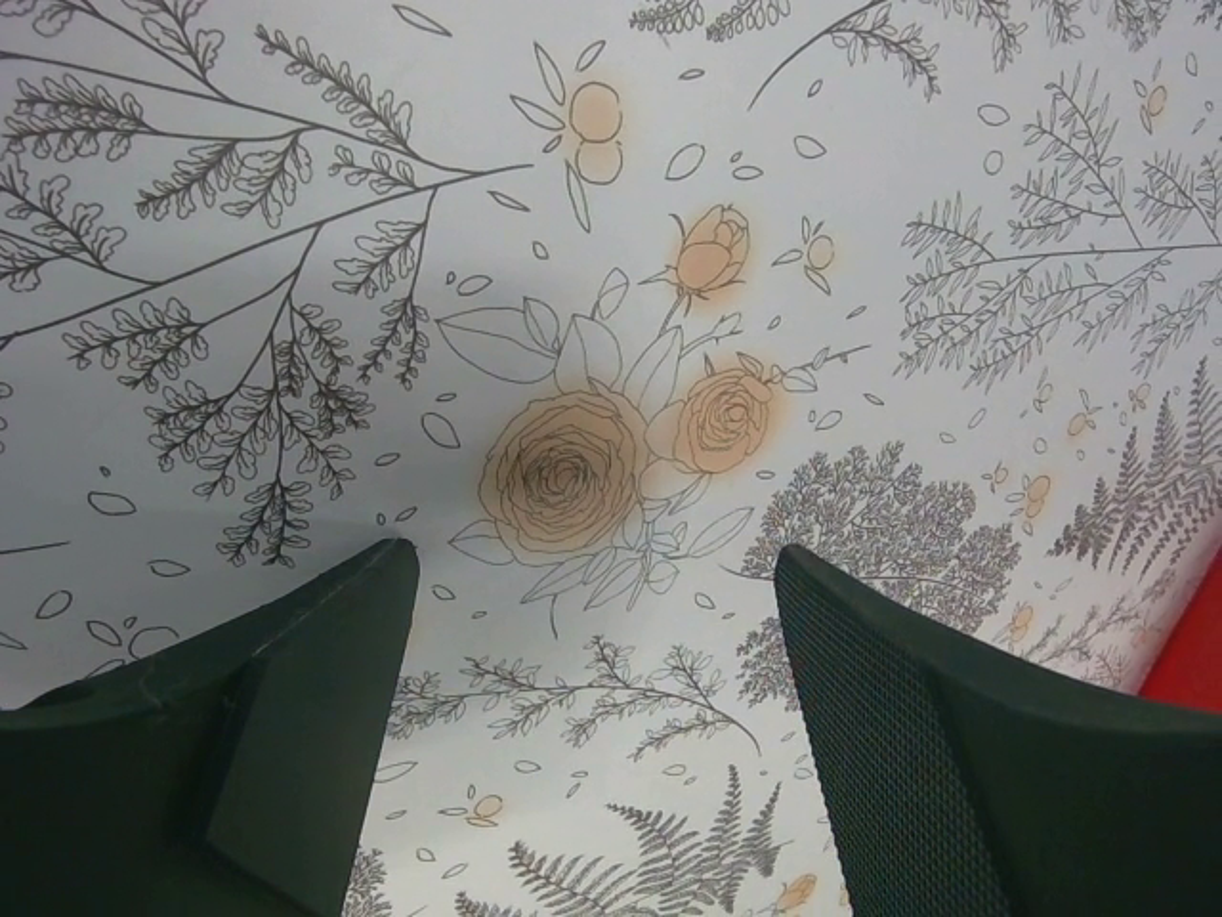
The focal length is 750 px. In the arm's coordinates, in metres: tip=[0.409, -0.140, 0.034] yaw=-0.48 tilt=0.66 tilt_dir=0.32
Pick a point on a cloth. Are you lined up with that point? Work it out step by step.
Cloth: pixel (600, 300)
Spot straight below the gripper: (550, 517)
Gap right in the picture ≈ 0.011 m
Gap up in the picture ≈ 0.046 m
Picture right, in the arm's axes = (cos(yaw), sin(yaw)) = (cos(-0.48), sin(-0.48)) = (0.887, -0.462)
Picture up, in the arm's axes = (-sin(yaw), cos(yaw)) = (0.462, 0.887)
Move = gap right × picture right + gap up × picture up = 0.011 × (0.887, -0.462) + 0.046 × (0.462, 0.887) = (0.031, 0.036) m
New position = tip + move = (0.409, -0.140) + (0.031, 0.036) = (0.440, -0.104) m
Distance to move = √(0.031² + 0.036²) = 0.048 m
Lined up (within 0.02 m)? 0.048 ≥ 0.02, so no
